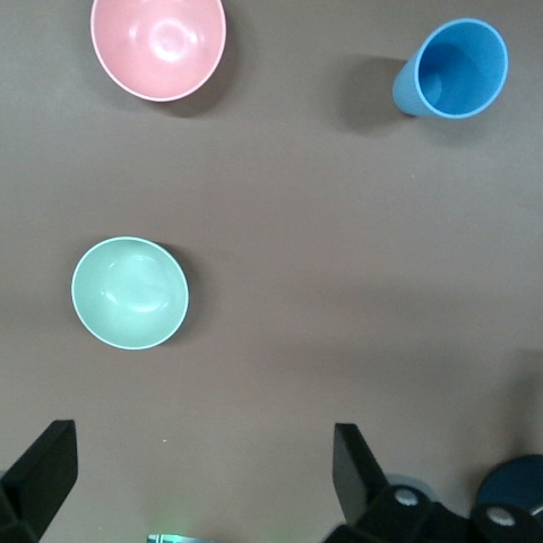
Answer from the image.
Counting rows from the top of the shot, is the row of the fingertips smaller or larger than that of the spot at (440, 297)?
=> larger
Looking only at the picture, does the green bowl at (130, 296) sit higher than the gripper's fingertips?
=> yes
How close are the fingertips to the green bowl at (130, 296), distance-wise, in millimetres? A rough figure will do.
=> 414 mm
